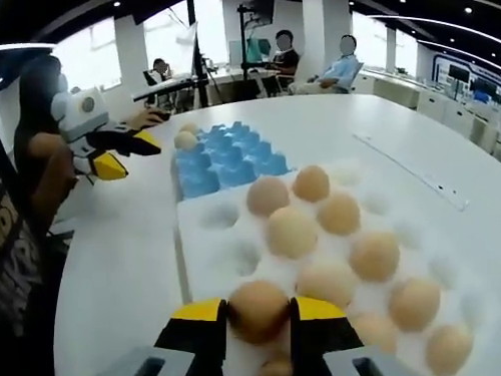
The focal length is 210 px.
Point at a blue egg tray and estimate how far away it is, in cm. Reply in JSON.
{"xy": [224, 164], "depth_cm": 28.9}
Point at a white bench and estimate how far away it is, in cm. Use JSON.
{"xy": [124, 283], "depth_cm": 17.4}
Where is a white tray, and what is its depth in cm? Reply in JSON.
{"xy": [209, 253], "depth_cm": 16.9}
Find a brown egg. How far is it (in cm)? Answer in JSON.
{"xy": [258, 311], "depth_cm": 9.7}
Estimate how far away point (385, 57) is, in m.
4.445
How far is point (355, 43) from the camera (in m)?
1.646
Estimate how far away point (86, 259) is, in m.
0.194
